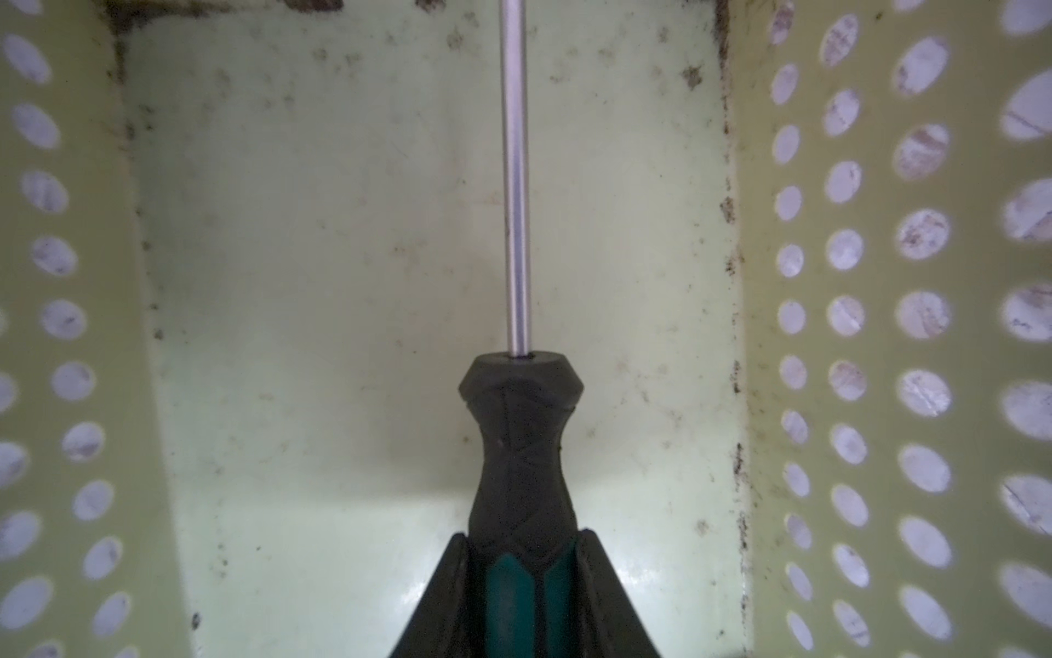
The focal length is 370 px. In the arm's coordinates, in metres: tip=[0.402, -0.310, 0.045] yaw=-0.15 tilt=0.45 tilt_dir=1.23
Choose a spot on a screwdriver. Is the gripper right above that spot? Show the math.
Screwdriver: pixel (524, 595)
Where the gripper would land: (521, 543)
Error right in the image: about -0.002 m
Error up in the image: about 0.007 m (measured in the arm's xy plane; from this camera angle, the point appears below the landing spot)
Image right, in the arm's axes = (cos(yaw), sin(yaw)) = (cos(-0.15), sin(-0.15)) = (0.989, -0.149)
Image up, in the arm's axes = (-sin(yaw), cos(yaw)) = (0.149, 0.989)
Move = error right * image right + error up * image up = -0.002 * (0.989, -0.149) + 0.007 * (0.149, 0.989) = (-0.001, 0.007) m
Goal = tip + move = (0.402, -0.310) + (-0.001, 0.007) = (0.401, -0.303) m
Distance to move = sqrt((-0.001)^2 + 0.007^2) = 0.007 m
Lined up (within 0.02 m)? 0.007 < 0.02, so yes
